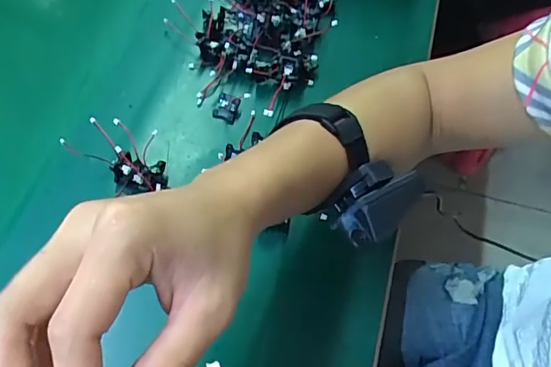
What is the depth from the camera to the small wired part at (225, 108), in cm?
46.7
